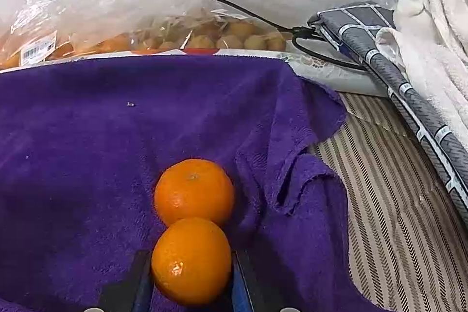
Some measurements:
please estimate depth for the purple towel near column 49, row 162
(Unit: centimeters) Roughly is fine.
I'd say 20 centimeters.

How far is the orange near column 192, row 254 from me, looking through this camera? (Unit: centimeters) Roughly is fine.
Depth: 10 centimeters.

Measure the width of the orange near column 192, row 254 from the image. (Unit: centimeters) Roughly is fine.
That'd be about 3 centimeters.

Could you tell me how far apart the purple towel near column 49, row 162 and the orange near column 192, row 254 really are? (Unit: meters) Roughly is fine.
Roughly 0.15 meters in a straight line.

